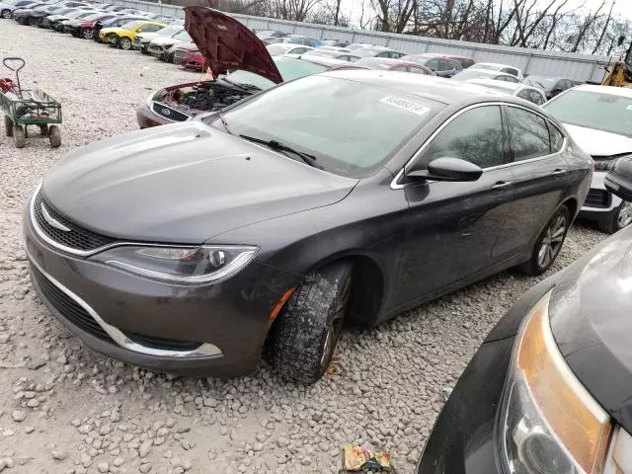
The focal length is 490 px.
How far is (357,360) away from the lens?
9.70 ft

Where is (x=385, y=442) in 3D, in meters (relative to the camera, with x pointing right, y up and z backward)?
(0.34, -1.02, -2.42)

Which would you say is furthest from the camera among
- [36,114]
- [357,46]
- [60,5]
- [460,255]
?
[60,5]

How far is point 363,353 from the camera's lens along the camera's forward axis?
304 centimetres

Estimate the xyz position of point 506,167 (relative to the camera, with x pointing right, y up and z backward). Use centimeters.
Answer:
(133, 49, -343)

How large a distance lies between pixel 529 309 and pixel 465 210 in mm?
1453

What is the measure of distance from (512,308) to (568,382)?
692 millimetres

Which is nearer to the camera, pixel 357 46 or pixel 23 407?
pixel 23 407

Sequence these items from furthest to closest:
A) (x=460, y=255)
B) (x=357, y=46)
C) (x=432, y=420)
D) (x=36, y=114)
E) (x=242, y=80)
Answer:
(x=357, y=46)
(x=242, y=80)
(x=36, y=114)
(x=460, y=255)
(x=432, y=420)

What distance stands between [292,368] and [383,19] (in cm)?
4565

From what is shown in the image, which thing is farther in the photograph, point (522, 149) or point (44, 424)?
point (522, 149)

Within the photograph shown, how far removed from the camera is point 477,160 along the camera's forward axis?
3234 mm

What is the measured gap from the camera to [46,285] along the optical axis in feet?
7.98

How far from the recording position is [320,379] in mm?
2744

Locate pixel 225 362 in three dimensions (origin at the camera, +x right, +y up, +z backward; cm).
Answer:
(-42, -58, -226)

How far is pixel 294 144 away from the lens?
9.79ft

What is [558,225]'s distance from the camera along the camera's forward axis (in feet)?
14.3

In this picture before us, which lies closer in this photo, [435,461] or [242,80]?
[435,461]

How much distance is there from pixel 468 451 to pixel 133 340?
4.95 feet

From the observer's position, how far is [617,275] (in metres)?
1.52

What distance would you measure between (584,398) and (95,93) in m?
11.4

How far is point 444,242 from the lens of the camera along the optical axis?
3004mm

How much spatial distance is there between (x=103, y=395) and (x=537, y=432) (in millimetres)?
1999
